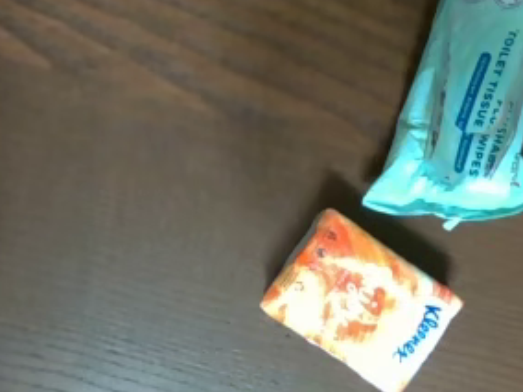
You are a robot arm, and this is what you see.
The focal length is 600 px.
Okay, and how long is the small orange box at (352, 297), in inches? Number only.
2.8
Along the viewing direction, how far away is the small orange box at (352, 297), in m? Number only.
0.256
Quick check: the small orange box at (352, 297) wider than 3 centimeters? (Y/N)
Y.
